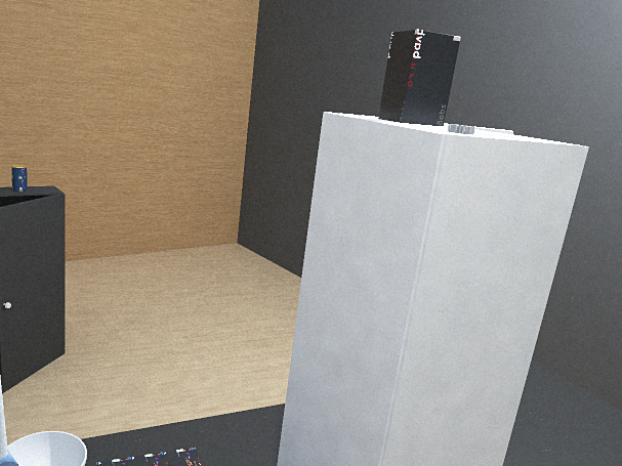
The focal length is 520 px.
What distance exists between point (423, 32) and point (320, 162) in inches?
9.65

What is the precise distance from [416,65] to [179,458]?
0.910 m

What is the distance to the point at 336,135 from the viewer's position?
2.618ft

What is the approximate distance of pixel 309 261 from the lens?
2.896 ft

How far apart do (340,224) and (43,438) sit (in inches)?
30.62

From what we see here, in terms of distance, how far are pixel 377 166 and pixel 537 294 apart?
0.270m

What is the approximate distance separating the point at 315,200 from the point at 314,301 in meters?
0.169

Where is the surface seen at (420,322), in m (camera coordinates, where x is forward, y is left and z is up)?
(0.641, -0.132, -0.108)

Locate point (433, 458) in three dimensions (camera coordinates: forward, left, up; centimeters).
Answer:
(72.5, -16.7, -30.8)

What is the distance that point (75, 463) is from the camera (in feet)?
3.330

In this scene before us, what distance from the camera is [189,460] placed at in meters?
1.093

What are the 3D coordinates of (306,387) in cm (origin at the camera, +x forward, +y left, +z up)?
(89.3, 0.8, -26.6)

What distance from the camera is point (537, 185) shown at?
653 millimetres

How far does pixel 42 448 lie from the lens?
3.366 feet

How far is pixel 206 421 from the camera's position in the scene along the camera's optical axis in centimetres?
125.0

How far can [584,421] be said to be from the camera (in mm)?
1510

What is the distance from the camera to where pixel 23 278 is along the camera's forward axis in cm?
229.7
